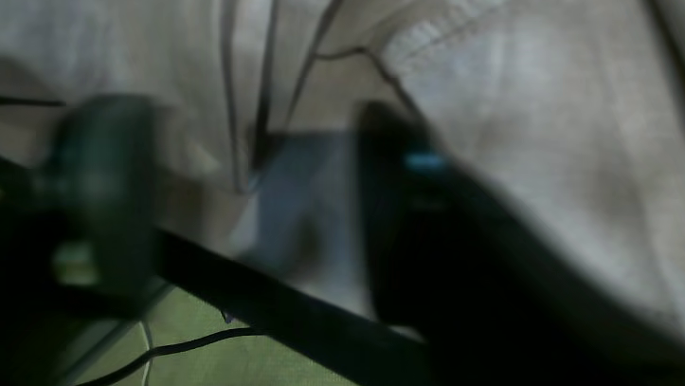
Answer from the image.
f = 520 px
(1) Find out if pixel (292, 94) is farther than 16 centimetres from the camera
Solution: nope
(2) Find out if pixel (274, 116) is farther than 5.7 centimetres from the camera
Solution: yep
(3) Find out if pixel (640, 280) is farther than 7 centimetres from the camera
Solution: yep
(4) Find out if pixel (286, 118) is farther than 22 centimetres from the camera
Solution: nope
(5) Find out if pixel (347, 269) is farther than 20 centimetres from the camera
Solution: nope
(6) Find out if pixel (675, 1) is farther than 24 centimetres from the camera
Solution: nope
